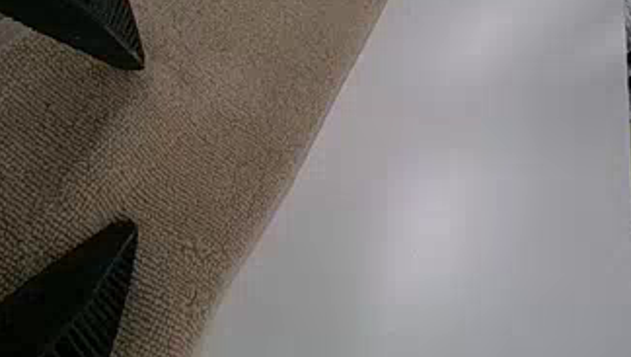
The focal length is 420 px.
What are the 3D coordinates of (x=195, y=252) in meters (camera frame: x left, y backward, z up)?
(0.057, -0.202, -0.035)

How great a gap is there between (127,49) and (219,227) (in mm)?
93

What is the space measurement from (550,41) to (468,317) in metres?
0.359

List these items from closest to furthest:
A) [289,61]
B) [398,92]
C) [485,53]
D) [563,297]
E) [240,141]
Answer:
1. [240,141]
2. [289,61]
3. [398,92]
4. [563,297]
5. [485,53]

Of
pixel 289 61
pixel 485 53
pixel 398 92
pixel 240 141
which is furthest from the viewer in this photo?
pixel 485 53

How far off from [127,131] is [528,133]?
13.31 inches

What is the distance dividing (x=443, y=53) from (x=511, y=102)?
88mm

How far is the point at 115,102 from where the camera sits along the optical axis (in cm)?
20.5

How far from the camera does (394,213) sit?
0.263m

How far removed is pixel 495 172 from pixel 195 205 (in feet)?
0.785

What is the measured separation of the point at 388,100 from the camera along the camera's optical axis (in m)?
0.293

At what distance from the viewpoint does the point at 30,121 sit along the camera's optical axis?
0.608 feet

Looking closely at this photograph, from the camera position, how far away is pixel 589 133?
454 millimetres

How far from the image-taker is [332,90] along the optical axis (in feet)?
0.896

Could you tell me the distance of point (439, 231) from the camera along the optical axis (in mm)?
281

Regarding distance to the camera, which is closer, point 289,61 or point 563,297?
point 289,61

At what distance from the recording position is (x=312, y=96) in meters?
0.265

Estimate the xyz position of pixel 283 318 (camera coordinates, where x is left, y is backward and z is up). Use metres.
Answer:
(0.015, -0.203, -0.067)

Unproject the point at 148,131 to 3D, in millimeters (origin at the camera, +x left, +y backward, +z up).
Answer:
(83, -208, 23)

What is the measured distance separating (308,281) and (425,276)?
8.4 cm

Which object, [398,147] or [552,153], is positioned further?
[552,153]

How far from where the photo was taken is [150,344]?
0.180 meters

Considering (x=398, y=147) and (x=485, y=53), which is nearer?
(x=398, y=147)
